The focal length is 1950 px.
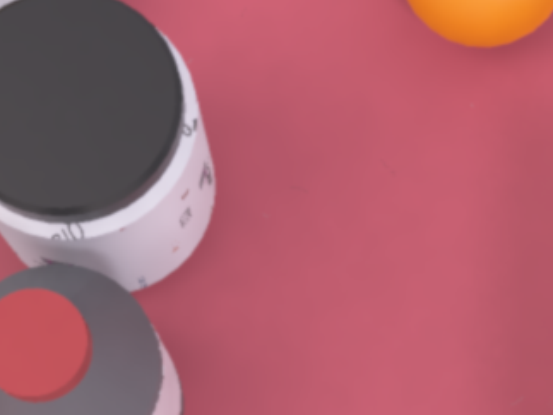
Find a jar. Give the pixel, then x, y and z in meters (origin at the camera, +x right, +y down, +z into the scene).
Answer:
(81, 136), at (-0.058, -0.021, 0.587)

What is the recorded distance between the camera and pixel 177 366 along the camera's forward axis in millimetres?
691

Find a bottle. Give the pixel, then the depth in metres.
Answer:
[67,381], 0.544 metres

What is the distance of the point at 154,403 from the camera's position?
0.597 m

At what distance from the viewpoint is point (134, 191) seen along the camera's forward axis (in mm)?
584

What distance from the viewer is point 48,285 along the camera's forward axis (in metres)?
0.580

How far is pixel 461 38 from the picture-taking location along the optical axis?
0.685 meters

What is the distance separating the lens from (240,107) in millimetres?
712

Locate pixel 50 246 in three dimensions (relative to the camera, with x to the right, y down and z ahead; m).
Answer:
(-0.069, 0.012, 0.613)

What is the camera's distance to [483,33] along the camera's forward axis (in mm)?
678

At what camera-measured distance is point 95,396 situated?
56.8 cm
